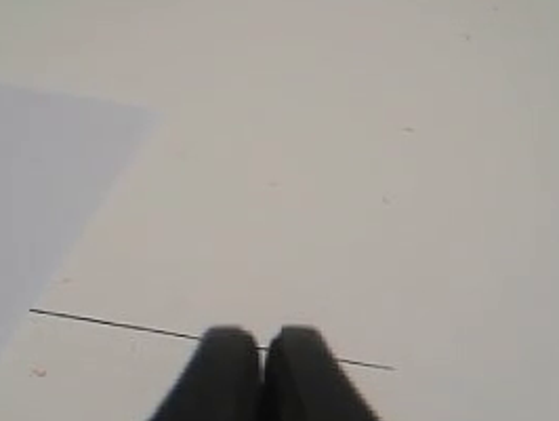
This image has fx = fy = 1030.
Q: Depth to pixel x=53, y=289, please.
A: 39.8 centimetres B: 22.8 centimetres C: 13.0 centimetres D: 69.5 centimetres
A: A
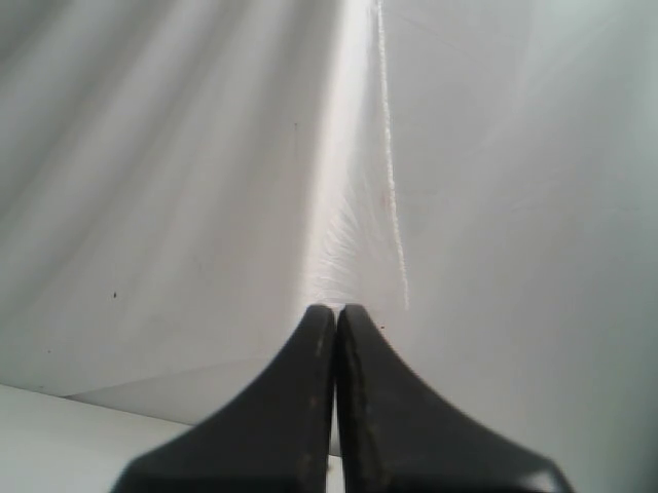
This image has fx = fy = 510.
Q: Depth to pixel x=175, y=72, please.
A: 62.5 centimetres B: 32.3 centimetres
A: A
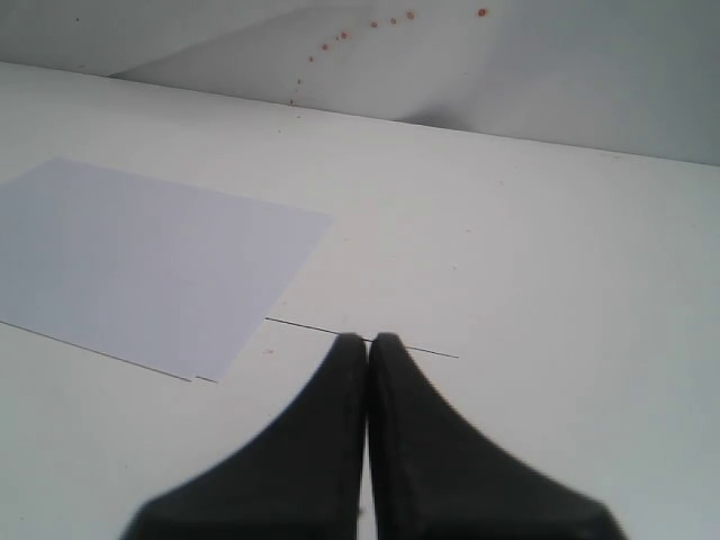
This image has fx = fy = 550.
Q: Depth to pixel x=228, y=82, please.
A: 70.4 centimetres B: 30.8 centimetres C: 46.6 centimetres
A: A
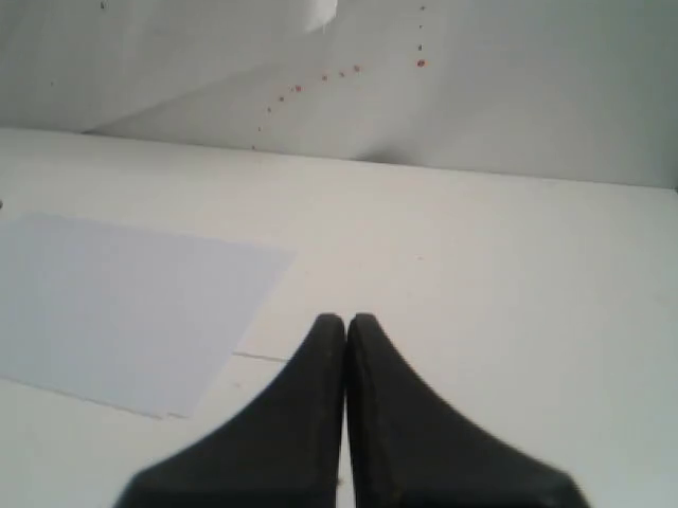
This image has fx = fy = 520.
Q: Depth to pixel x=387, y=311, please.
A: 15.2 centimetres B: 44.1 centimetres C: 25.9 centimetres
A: B
